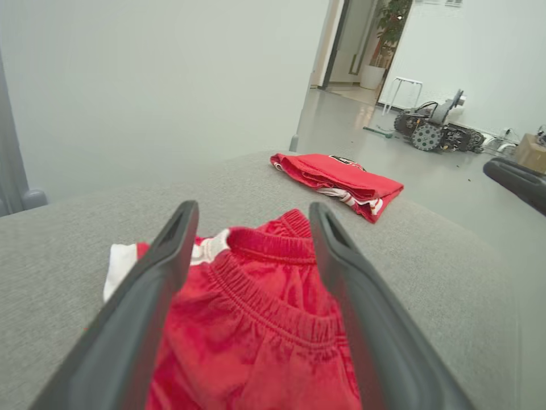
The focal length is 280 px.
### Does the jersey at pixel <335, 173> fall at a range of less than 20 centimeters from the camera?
nope

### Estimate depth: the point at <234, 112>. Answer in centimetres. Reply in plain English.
From where the picture was taken, the point at <234, 112> is about 84.6 centimeters away.

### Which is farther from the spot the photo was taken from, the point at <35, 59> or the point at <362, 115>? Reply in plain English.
Ranking the point at <35, 59> and the point at <362, 115> by depth, the farther comes out as the point at <362, 115>.

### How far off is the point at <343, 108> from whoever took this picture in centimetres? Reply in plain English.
The range from the camera to the point at <343, 108> is 311.3 centimeters.

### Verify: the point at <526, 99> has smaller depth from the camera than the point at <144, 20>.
nope

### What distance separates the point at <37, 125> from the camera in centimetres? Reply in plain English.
As far as I can tell, the point at <37, 125> is 46.8 centimeters from the camera.

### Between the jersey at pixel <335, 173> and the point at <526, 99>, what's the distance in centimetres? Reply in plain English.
The straight-line distance between the jersey at pixel <335, 173> and the point at <526, 99> is 315.0 centimeters.

